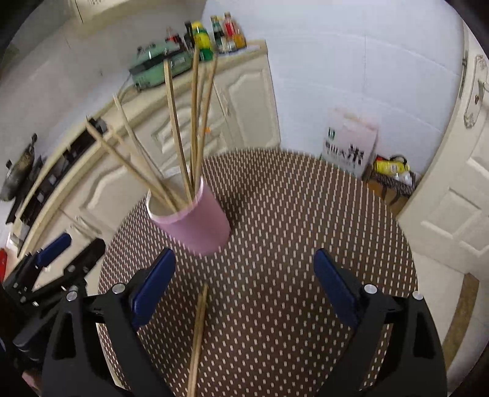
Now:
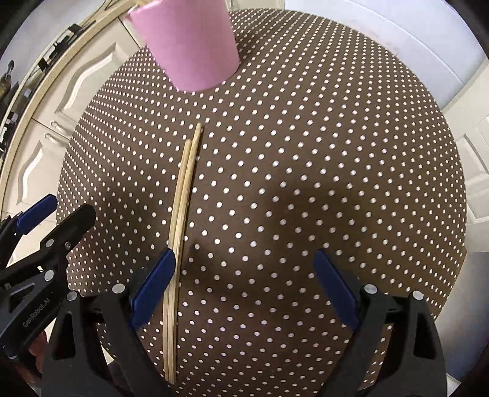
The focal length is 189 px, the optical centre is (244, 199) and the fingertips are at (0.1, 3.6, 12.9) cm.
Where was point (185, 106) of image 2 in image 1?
[195, 266]
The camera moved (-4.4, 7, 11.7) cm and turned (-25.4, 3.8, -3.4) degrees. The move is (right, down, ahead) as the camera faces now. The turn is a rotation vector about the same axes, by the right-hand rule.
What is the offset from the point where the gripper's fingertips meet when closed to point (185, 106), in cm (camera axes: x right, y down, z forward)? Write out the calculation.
Same point in image 1: (195, 266)
Lens distortion: too large to triangulate
Depth ≈ 15.5 cm
Right of the camera ≈ -5.5 cm
Down from the camera ≈ -8.7 cm
From the fingertips = (right, down, depth) − fingertips = (-5.5, -8.7, 15.5) − (0.1, 3.6, 12.9) = (-5.6, -12.3, 2.6) cm
Would closing now pinch that exact spot? no
